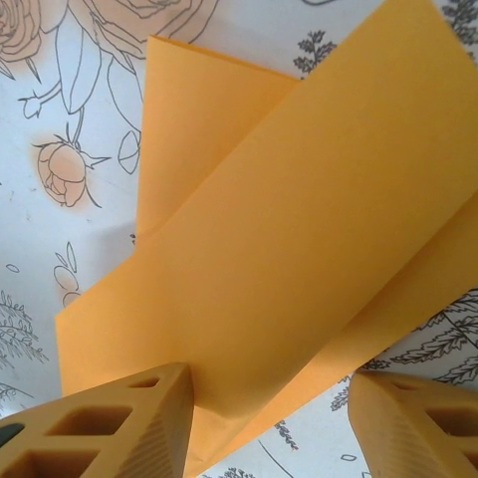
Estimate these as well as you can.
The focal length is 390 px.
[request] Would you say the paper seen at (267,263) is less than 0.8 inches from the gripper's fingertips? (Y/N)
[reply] N
